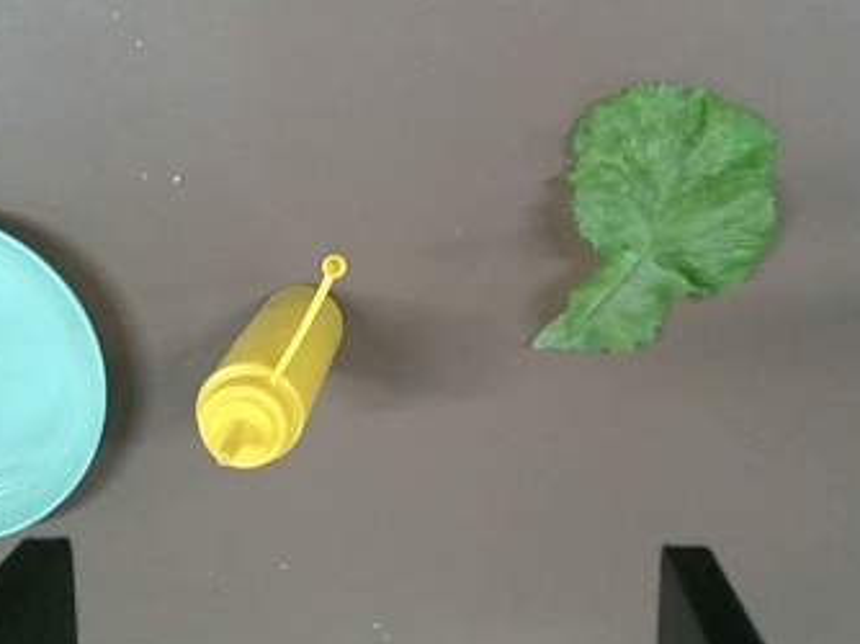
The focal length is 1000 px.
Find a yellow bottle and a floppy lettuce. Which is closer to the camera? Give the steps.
Yellow bottle: at (256, 405), depth: about 42.1 cm
Floppy lettuce: at (673, 163), depth: about 54.2 cm
Depths: 42.1 < 54.2
Answer: yellow bottle
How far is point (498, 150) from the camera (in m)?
0.550
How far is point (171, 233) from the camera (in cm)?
56.5
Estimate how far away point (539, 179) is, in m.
0.552
